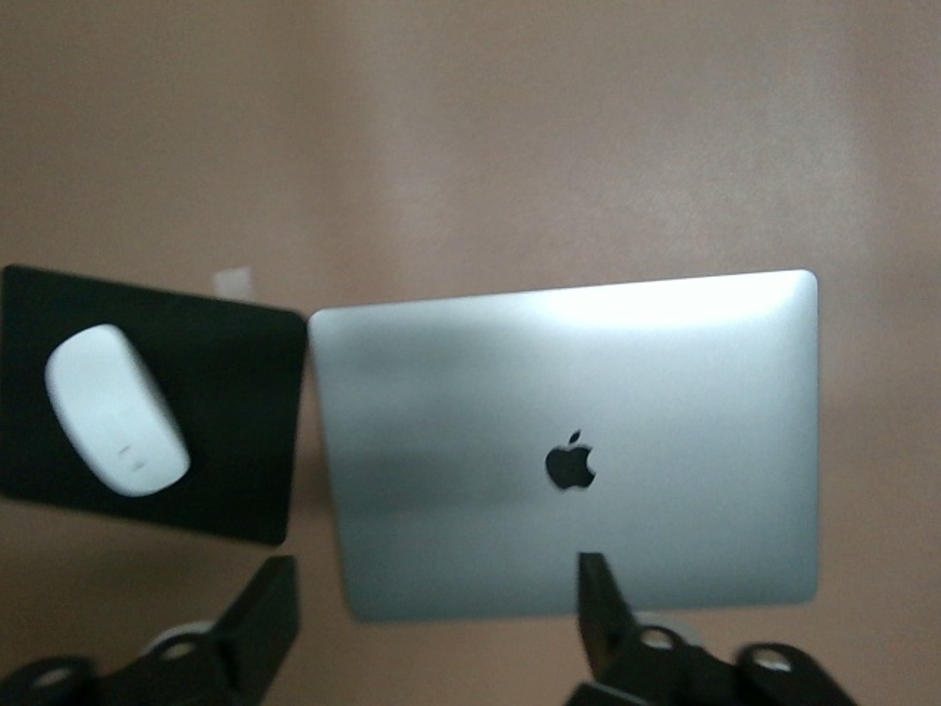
Q: gripper aperture needed for the white mouse in millimetres?
A: 61 mm
Q: Distance of the white mouse from the lens in millimetres?
A: 351 mm
Q: What is the length of the white mouse at its widest or tallest, whichever is longer in millimetres?
A: 111 mm
